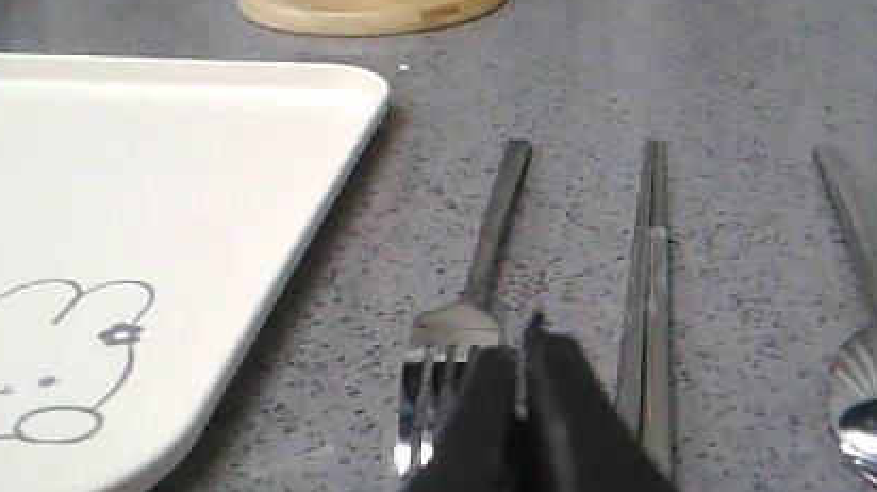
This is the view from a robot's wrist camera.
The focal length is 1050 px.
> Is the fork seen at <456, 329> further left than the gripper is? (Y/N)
Y.
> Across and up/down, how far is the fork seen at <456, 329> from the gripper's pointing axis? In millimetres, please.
17mm left, then 69mm down.
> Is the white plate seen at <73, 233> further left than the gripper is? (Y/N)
Y.
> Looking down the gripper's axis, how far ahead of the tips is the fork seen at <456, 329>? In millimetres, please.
134mm.
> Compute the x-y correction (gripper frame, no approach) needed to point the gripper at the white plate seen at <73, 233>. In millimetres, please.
146mm left, then 80mm down.
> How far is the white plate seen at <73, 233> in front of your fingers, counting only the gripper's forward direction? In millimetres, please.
211mm.
